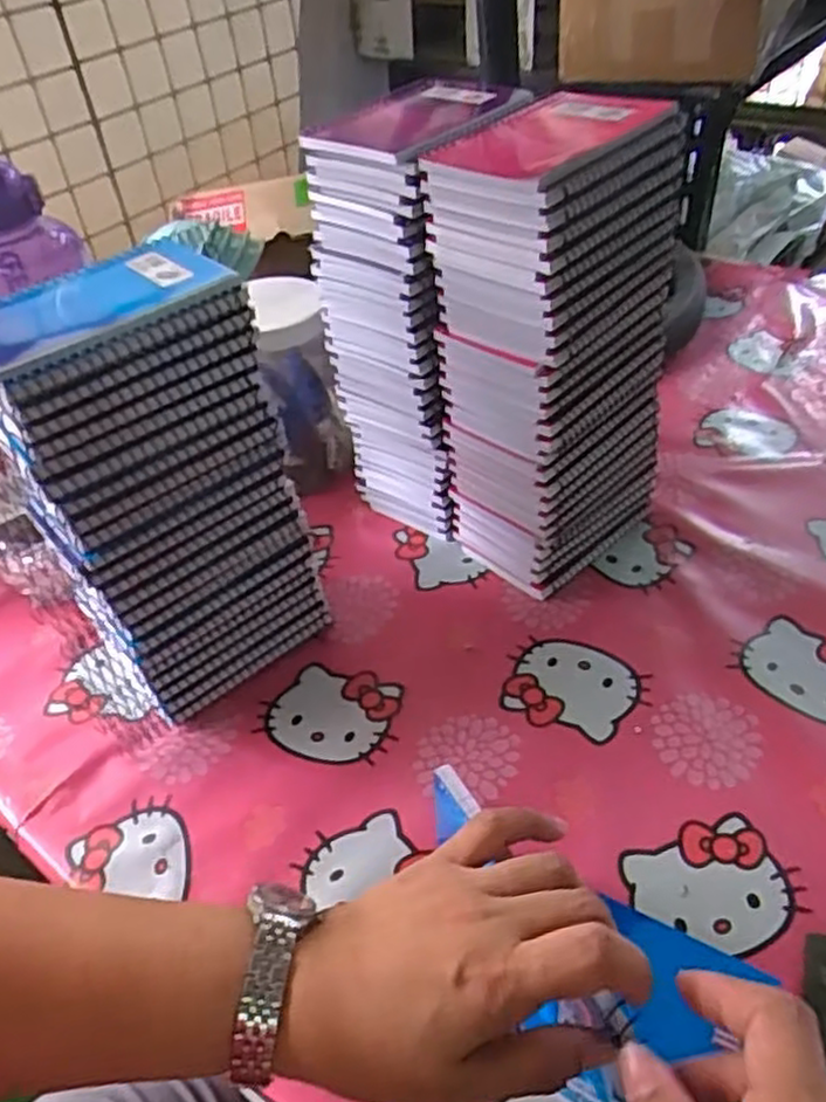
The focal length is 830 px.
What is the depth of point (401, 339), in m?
0.550
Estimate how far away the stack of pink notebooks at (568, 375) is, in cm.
55.3
